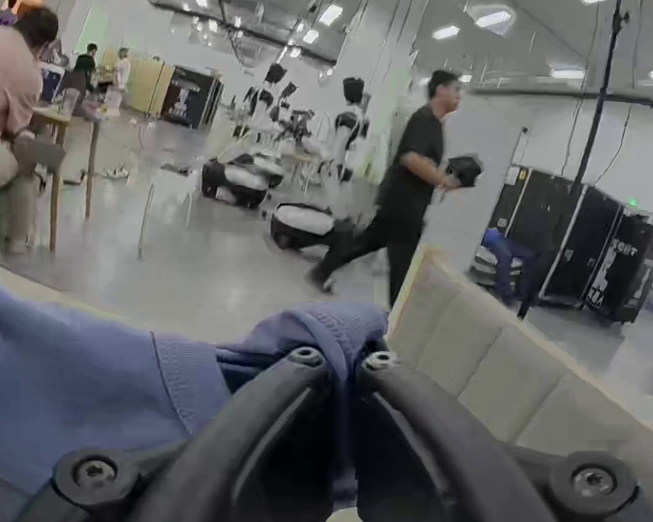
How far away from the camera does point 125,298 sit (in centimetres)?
161.2

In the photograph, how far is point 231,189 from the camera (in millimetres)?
3377

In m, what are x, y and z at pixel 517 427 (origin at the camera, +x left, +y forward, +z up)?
(-0.324, 0.520, -0.314)

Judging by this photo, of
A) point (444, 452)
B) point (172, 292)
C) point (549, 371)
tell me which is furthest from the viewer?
point (172, 292)

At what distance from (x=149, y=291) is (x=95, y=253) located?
488 millimetres

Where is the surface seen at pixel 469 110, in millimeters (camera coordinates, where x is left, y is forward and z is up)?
(-1152, 2431, 1176)

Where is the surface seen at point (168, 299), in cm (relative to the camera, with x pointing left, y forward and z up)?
(83.8, 175.0, -23.2)

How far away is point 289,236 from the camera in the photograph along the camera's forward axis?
9.422ft

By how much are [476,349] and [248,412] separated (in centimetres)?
69.5

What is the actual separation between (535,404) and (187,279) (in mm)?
1901

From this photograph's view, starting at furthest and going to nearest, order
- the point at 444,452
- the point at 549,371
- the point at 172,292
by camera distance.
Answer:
the point at 172,292, the point at 549,371, the point at 444,452

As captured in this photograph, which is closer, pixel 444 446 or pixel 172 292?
pixel 444 446

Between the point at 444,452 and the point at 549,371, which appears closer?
the point at 444,452

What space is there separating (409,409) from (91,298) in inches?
72.73

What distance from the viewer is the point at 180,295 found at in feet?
5.962

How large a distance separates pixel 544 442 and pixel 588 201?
3.674 m

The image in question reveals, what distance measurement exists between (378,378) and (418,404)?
0.047ft

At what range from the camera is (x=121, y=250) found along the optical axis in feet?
6.480

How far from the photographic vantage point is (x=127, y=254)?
6.443ft

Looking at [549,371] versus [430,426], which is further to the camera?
[549,371]

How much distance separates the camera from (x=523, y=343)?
1.858 ft

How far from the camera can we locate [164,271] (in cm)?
196.3

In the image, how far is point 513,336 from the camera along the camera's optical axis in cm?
59.3
